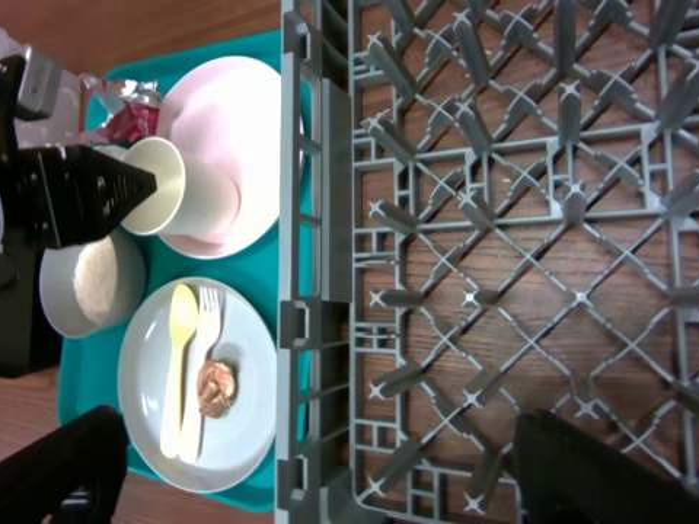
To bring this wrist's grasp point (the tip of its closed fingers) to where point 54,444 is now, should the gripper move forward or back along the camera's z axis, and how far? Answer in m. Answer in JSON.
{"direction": "back", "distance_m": 0.025}

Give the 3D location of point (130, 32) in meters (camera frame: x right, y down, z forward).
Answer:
(-0.250, -0.261, 0.518)

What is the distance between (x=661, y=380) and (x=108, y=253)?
0.48m

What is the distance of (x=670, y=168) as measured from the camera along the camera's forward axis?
11.41 inches

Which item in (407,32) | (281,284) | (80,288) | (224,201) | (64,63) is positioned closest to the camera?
(281,284)

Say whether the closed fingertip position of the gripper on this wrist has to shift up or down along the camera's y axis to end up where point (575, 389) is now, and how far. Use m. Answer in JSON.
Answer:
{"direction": "down", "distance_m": 0.045}

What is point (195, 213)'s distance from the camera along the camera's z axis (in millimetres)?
369

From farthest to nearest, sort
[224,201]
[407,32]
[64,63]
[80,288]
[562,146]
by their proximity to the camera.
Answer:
1. [64,63]
2. [80,288]
3. [224,201]
4. [407,32]
5. [562,146]

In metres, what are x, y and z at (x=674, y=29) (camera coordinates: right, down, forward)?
(0.189, -0.135, 0.284)

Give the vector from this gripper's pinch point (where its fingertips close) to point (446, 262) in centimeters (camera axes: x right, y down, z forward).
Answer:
(7.2, -3.4, 23.2)

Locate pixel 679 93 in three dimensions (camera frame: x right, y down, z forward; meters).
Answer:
(0.169, -0.086, 0.251)

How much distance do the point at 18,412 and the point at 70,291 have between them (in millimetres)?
187

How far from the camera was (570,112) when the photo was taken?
0.872ft

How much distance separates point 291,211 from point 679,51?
25.1cm

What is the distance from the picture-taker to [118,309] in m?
0.43

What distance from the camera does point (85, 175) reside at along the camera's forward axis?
301mm

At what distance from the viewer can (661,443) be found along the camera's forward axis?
0.28 metres

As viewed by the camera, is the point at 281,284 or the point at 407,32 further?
the point at 407,32

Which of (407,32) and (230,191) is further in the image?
(230,191)

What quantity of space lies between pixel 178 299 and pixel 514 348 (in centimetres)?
29.0

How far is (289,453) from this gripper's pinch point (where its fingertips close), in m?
0.20

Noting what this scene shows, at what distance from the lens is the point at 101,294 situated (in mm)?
477

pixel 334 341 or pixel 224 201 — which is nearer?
pixel 334 341

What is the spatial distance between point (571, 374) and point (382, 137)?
7.48 inches

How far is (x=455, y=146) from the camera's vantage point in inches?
13.66

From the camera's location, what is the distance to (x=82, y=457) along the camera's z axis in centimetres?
7.5

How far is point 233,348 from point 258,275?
0.225ft
